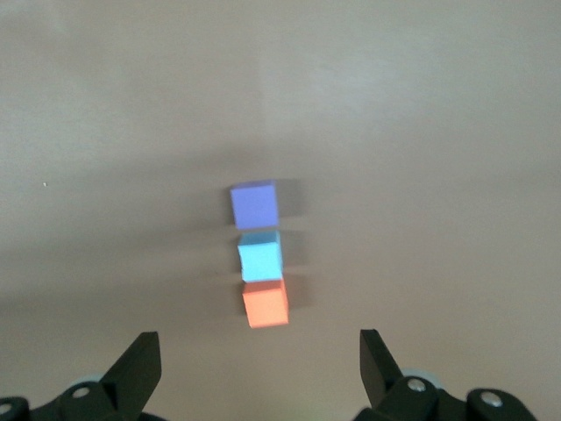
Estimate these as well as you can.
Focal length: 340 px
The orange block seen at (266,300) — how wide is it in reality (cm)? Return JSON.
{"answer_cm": 6.6}
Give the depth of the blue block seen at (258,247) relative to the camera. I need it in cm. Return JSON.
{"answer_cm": 51.8}
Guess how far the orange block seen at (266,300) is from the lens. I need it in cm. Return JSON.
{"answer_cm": 54.2}
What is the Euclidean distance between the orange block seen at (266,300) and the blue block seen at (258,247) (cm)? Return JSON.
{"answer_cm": 9.1}
